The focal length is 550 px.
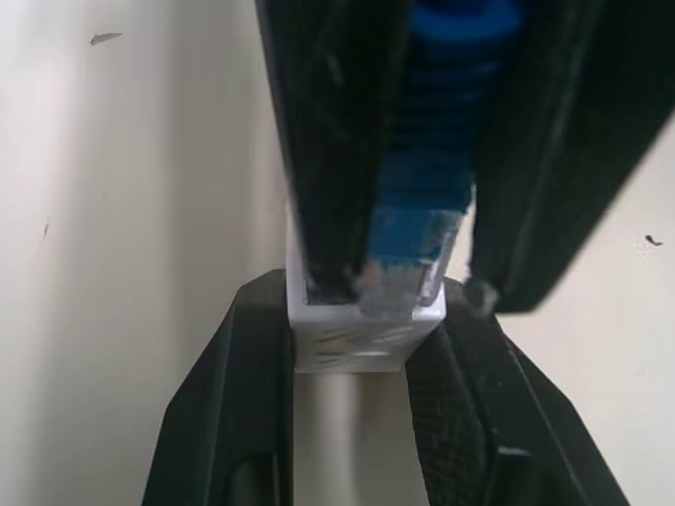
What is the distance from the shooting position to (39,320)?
0.097 metres

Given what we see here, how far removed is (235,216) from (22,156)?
0.046 metres

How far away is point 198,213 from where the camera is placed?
0.349 ft

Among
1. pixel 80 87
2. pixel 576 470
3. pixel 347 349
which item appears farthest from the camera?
pixel 80 87

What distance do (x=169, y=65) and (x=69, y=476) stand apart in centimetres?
8.5

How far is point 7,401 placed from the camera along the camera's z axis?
92 millimetres

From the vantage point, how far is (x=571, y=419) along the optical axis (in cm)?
6.3

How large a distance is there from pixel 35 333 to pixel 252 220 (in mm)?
45

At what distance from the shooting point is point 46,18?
0.118 meters

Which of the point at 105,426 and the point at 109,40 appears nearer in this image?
the point at 105,426

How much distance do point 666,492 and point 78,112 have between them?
5.24 inches

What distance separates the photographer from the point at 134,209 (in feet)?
0.347

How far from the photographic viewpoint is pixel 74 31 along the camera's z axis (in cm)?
11.8

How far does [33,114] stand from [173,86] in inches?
1.18

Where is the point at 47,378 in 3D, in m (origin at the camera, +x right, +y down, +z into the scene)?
(-0.051, 0.022, 0.094)

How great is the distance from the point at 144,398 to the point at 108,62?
0.241 ft

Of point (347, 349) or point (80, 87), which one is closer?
point (347, 349)

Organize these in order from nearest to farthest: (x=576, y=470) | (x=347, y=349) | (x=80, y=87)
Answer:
(x=576, y=470) < (x=347, y=349) < (x=80, y=87)

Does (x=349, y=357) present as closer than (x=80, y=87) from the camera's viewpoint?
Yes

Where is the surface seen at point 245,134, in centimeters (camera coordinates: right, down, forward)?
(-1.9, -2.5, 11.3)

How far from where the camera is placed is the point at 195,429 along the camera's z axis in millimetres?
60

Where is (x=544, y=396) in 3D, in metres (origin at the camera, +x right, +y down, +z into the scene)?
(0.024, 0.017, 0.065)

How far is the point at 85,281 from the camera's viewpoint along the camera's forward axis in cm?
10.0
